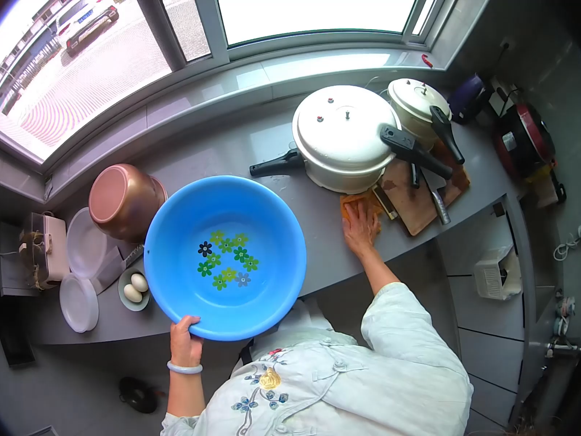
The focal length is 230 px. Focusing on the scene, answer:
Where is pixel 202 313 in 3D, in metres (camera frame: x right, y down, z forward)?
(-0.186, 0.204, 0.424)

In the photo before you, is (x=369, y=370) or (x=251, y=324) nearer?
(x=369, y=370)

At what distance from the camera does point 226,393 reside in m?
0.253

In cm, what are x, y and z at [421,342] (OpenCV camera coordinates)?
(17.3, 16.1, 22.4)

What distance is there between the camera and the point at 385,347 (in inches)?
9.94

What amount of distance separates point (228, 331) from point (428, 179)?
2.258 feet

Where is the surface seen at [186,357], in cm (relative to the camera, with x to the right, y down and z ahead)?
(-19.1, 25.7, 32.5)

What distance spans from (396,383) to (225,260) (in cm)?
44.8

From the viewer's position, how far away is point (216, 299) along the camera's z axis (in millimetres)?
486

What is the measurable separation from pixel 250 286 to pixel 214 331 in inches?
6.17

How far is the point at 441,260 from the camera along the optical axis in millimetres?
1225

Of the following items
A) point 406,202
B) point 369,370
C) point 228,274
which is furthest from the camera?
point 406,202

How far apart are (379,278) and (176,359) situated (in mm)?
460

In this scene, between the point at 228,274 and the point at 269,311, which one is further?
the point at 228,274

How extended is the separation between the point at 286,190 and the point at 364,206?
22.5cm

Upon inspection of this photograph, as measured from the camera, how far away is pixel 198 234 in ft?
1.705

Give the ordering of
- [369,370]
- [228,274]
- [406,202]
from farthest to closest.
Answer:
[406,202]
[228,274]
[369,370]

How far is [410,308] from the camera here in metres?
0.366

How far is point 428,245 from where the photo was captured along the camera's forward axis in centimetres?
120.3

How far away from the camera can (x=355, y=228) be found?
571 mm

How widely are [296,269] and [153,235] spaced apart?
1.010 feet

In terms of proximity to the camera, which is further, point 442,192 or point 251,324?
point 442,192

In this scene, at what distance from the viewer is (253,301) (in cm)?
48.7
